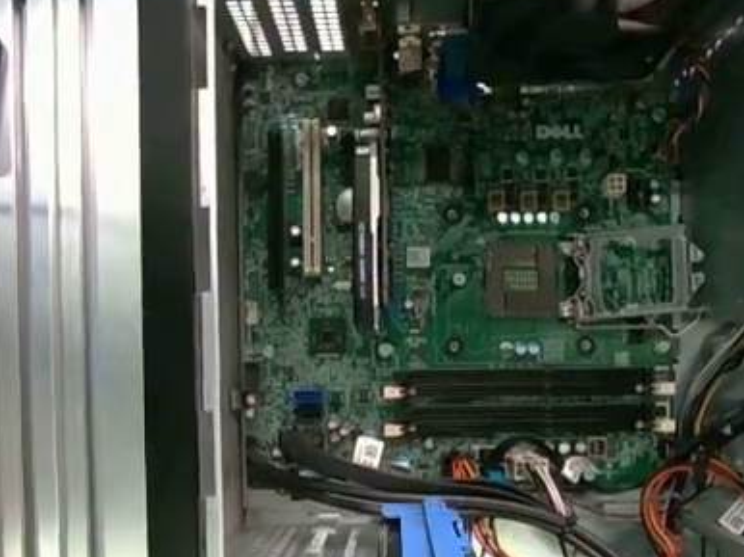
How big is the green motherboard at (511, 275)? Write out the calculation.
Physical span ≈ 24.6 cm
Edge pixels: (243, 256), (691, 289)
Span in the image = √((691 − 243)² + (289 − 256)²) = 449 px
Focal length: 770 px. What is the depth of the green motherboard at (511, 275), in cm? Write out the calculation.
Depth = focal length × physical span ÷ span in the image = 770 × 24.6 ÷ 449 = 42.2 cm
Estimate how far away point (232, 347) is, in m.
0.40
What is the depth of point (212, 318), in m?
0.28
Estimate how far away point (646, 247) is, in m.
0.43
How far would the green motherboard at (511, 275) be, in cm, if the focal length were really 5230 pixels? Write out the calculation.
Depth = focal length × physical span ÷ span in the image = 5230 × 24.6 ÷ 449 = 286.5 cm
